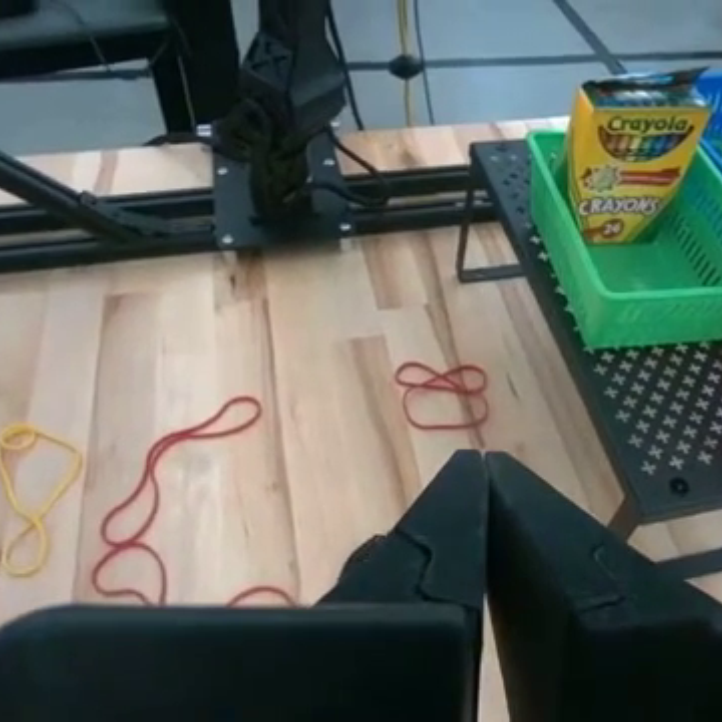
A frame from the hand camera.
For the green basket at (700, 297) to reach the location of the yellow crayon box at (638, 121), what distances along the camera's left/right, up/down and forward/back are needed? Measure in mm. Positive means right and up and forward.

-20, +102, +36

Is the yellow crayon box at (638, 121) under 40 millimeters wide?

no

